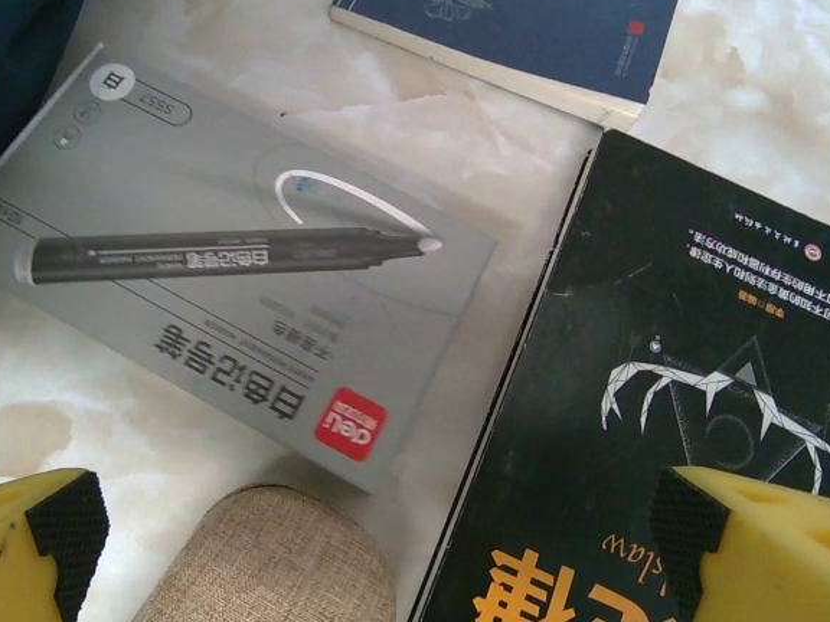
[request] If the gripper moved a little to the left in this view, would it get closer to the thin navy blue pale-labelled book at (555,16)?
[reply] No
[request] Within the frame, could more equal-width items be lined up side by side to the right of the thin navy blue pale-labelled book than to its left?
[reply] No
